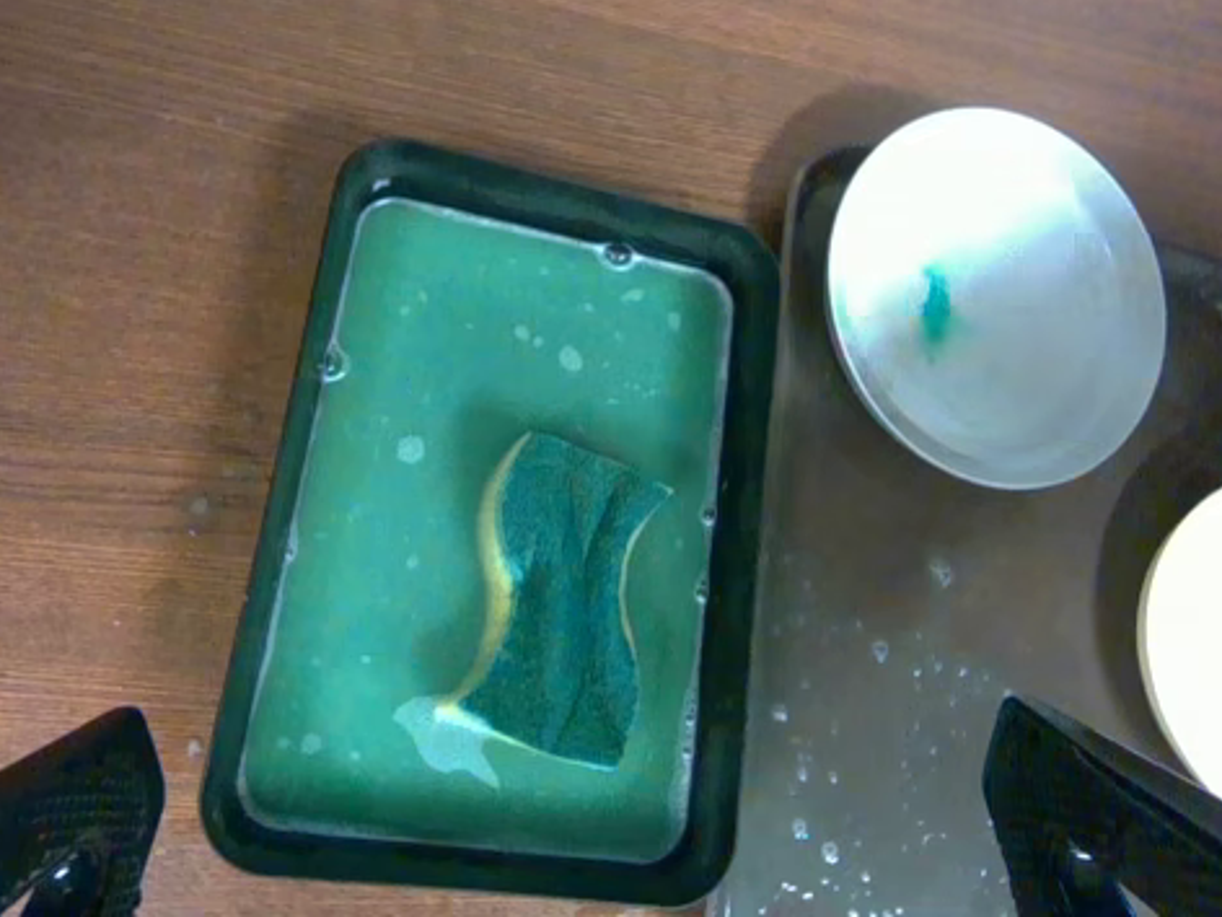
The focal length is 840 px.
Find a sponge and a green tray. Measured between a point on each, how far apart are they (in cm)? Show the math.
Sponge: pixel (576, 599), depth: about 32.4 cm
Green tray: pixel (291, 477), depth: about 32.7 cm
Difference across the image: about 12.0 cm
Depth difference = 32.7 - 32.4 = 0.3 cm
Distance = sqrt(difference across the image^2 + depth difference^2) = sqrt(12.0^2 + 0.3^2) = 12.0 cm
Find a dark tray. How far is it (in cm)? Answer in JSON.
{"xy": [917, 760], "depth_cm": 37.1}
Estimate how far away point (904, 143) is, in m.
0.424
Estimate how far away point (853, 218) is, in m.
0.410
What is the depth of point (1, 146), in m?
0.337
